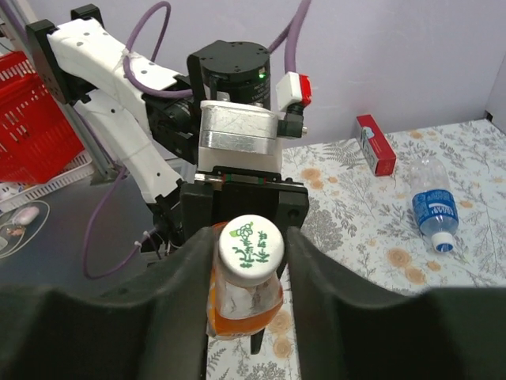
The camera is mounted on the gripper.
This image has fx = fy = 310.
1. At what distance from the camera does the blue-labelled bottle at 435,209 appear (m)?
0.532 meters
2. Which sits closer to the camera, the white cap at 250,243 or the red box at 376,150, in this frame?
the white cap
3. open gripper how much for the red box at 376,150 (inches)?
2.3 inches
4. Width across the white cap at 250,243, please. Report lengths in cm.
2.8 centimeters
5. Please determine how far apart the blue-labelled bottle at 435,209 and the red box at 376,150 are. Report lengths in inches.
8.1 inches
